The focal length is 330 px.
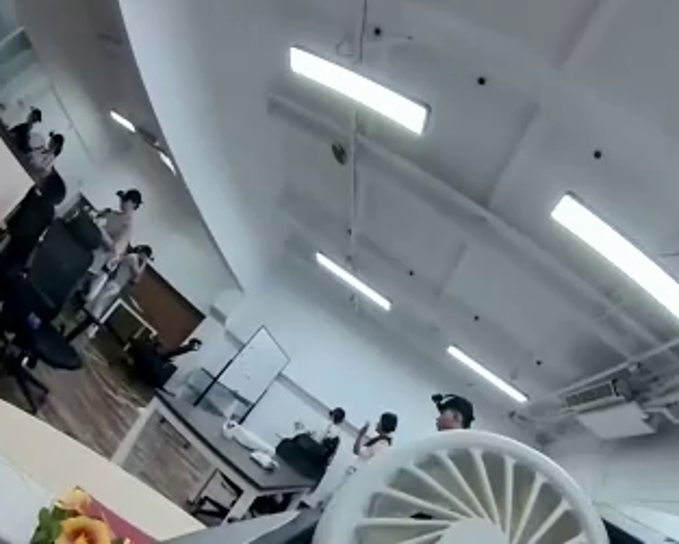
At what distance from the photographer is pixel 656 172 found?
1713mm

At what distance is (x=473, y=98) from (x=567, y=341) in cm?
277.7

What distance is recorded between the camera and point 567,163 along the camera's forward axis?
2258mm

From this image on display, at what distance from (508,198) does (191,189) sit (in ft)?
11.24

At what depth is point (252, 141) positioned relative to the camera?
14.082ft

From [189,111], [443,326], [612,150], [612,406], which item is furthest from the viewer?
[443,326]

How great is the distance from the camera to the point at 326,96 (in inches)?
141.42

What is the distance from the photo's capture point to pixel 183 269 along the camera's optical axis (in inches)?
240.37

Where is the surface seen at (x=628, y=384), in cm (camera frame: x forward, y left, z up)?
(227.7, -281.0, -102.5)

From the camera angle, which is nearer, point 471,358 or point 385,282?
point 471,358

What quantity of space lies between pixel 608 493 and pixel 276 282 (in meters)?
5.83

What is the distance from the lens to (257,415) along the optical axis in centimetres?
488.9

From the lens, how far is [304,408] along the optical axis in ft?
16.04

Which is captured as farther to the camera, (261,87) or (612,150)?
(261,87)

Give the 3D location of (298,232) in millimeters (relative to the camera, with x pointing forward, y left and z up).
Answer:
(5809, 686, 648)

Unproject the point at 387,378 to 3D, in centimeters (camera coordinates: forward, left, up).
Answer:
(497.7, -69.5, -165.4)

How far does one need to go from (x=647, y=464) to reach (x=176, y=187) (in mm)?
8672

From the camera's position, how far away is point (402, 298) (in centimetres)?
461.4

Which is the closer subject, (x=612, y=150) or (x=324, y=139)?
(x=612, y=150)

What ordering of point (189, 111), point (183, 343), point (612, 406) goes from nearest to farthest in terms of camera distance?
1. point (612, 406)
2. point (189, 111)
3. point (183, 343)

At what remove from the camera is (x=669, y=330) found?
6.660 ft

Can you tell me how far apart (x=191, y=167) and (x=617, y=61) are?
4.00 m

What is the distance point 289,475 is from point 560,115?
3307 millimetres
